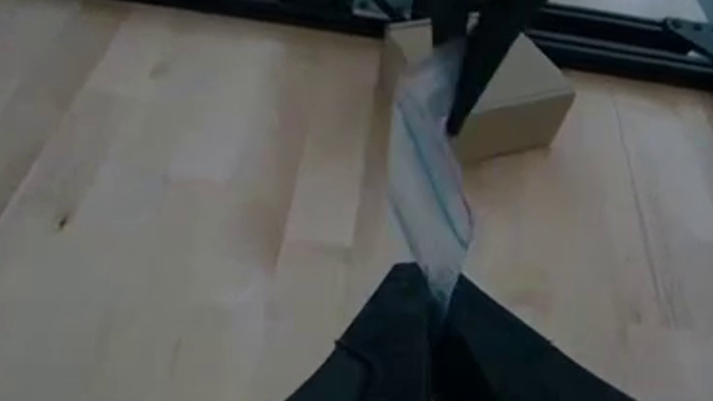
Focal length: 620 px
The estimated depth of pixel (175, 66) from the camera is 0.49 m.
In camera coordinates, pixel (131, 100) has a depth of 0.46 m.
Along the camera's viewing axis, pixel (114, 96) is 0.46 m out.
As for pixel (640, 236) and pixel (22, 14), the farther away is pixel (22, 14).
